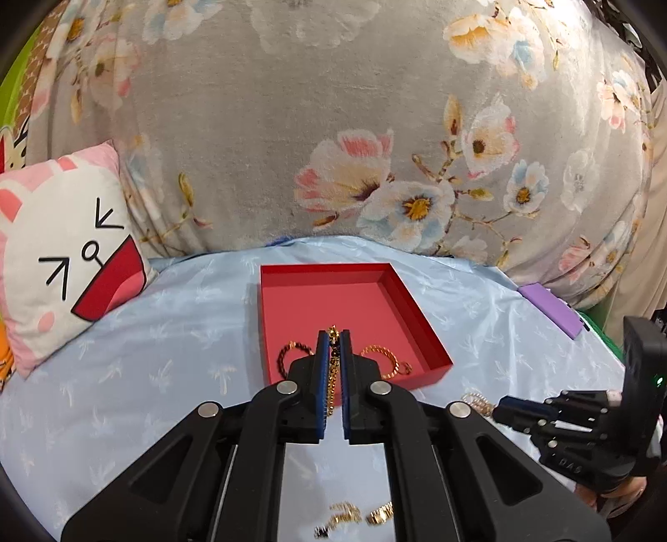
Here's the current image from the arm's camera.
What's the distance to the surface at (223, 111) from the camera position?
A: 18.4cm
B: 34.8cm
B: 34.8cm
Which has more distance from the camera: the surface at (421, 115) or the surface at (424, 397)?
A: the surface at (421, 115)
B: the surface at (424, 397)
A: the surface at (421, 115)
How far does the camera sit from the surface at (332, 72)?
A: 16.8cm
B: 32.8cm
B: 32.8cm
